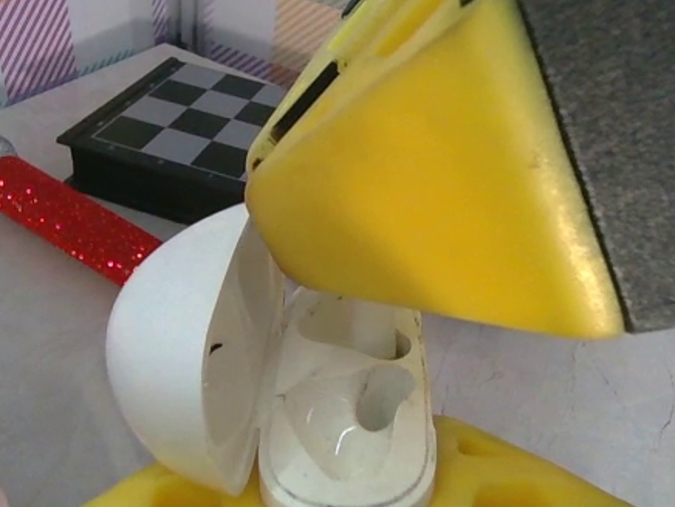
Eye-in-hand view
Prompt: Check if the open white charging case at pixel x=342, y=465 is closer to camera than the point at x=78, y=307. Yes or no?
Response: Yes

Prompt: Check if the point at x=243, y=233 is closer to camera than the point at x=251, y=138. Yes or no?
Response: Yes

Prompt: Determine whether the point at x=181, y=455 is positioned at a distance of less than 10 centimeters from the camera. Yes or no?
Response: Yes

